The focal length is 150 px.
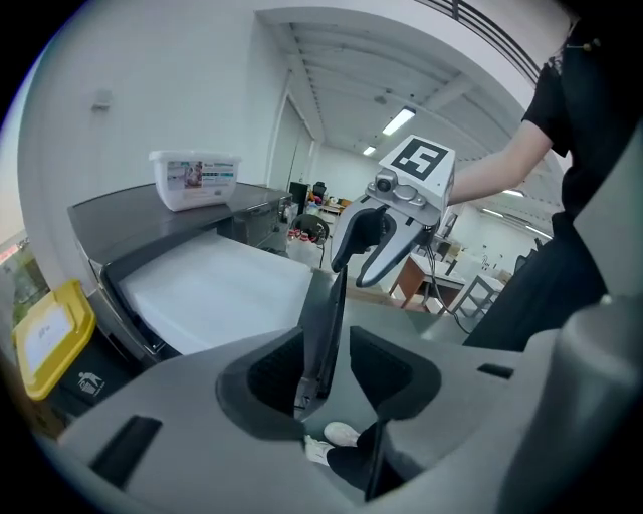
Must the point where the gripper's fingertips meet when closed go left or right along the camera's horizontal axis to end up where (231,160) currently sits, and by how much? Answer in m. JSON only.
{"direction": "left", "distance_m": 0.178}

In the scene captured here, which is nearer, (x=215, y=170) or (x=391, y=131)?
(x=215, y=170)

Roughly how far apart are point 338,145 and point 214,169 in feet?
17.126

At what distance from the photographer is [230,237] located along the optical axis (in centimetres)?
25.1

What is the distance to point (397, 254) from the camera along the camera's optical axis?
0.155 metres

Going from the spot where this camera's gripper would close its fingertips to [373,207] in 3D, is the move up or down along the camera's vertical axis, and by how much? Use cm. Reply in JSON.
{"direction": "up", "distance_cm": 11.4}

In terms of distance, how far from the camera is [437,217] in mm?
147

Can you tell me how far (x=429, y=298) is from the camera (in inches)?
62.65

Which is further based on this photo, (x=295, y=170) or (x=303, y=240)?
(x=295, y=170)

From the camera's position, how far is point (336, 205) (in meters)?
5.115

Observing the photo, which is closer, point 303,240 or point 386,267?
point 386,267

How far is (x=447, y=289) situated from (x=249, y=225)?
1.696 metres

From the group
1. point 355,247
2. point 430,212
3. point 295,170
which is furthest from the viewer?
point 295,170

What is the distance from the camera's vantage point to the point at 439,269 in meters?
1.244

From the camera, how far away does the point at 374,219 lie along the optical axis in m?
0.194

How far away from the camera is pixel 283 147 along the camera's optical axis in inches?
95.18

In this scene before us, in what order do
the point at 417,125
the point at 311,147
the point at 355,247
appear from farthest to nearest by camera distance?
the point at 311,147 > the point at 417,125 > the point at 355,247

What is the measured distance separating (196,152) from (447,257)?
5550mm

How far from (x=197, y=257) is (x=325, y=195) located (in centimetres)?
522.7

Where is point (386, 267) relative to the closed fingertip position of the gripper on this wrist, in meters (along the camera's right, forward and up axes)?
(0.060, 0.047, 0.038)

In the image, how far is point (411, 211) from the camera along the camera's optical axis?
16.3 centimetres

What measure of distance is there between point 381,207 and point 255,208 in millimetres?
262

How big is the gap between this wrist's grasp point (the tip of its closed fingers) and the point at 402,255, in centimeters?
10.8

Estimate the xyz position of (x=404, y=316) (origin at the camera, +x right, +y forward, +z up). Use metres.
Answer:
(0.765, 1.280, -0.601)

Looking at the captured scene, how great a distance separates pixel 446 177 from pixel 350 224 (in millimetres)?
123

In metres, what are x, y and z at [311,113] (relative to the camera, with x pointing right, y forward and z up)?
(-0.261, 2.631, 3.090)

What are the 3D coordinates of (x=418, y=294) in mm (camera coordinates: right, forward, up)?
(955, 1358, -415)
